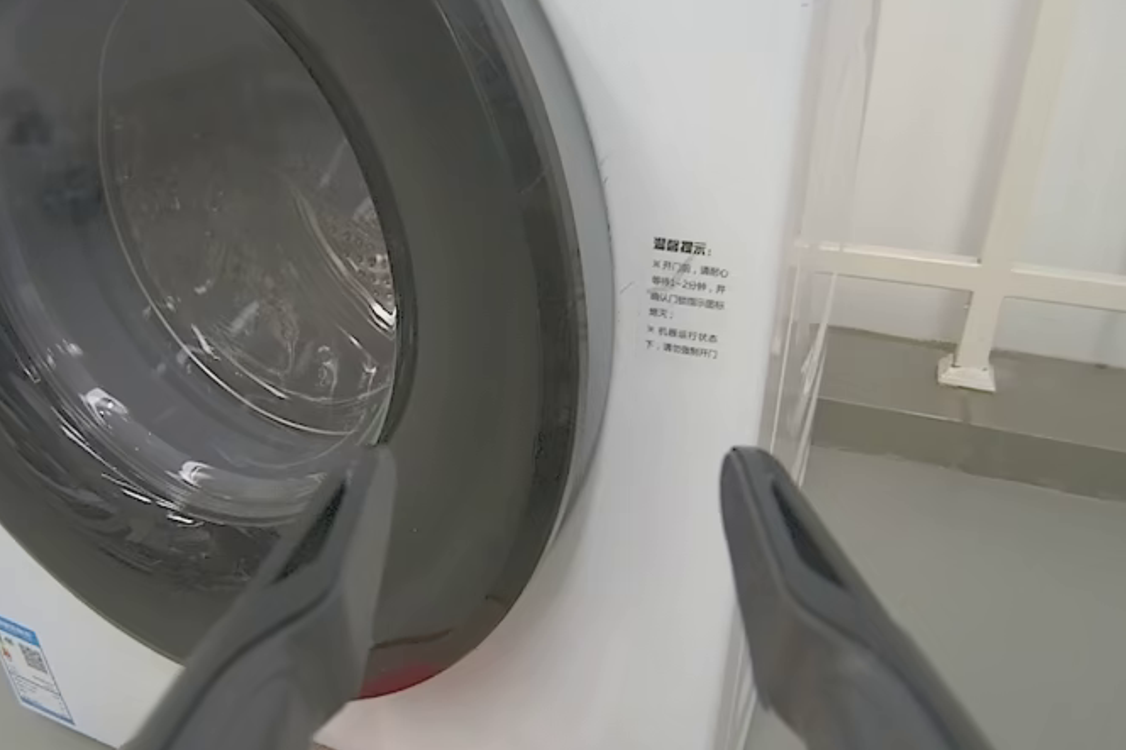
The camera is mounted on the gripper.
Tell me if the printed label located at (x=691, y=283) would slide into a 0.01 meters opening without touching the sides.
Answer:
no
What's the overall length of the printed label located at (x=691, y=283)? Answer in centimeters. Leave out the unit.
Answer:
4.7
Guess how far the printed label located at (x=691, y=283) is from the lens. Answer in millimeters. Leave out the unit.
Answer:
314
